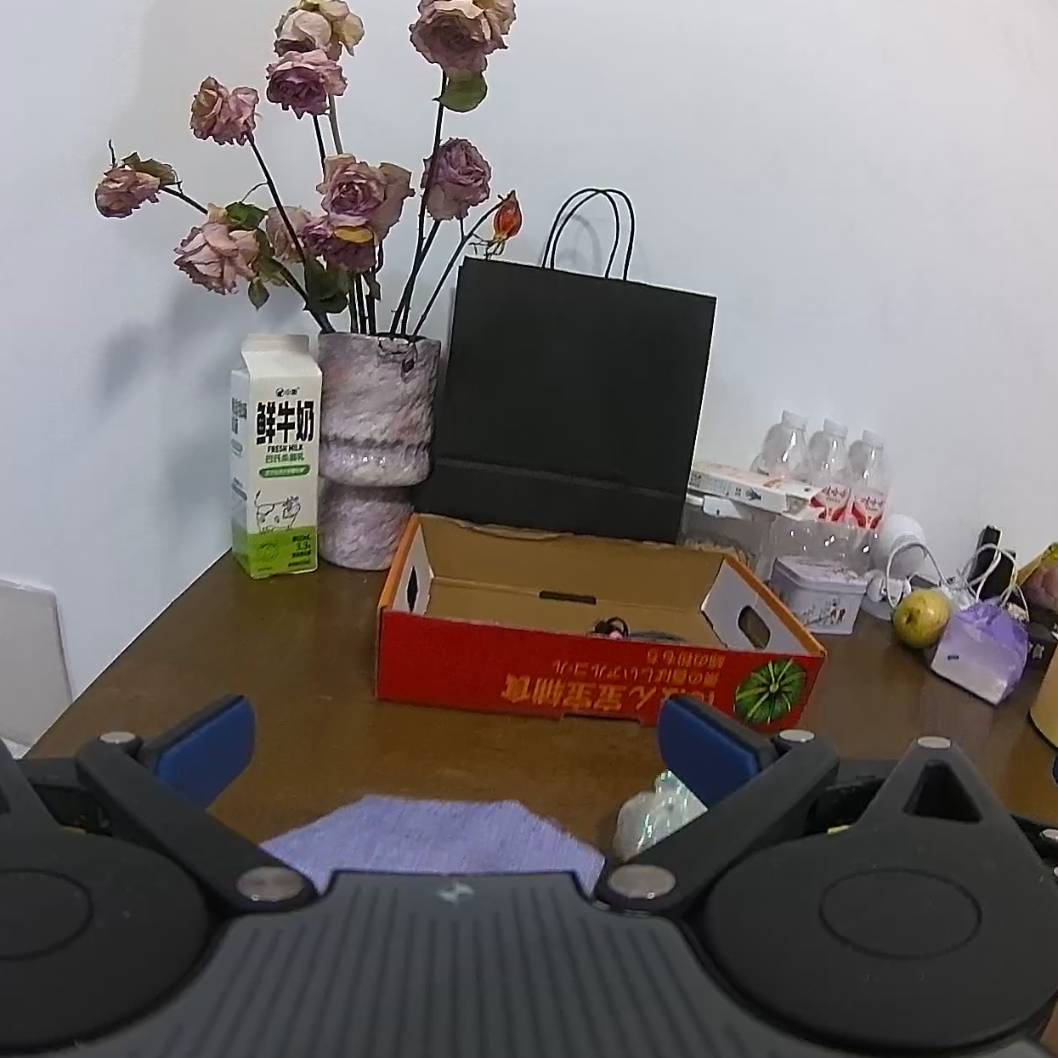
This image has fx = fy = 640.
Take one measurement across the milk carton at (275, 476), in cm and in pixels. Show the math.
Real span ≈ 23.6 cm
Endpoints: (274, 574), (277, 335)
Span in the image = sqrt((277 - 274)^2 + (574 - 335)^2) = 239 px
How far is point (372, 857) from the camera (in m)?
0.252
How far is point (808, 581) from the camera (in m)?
0.609
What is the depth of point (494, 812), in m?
0.290
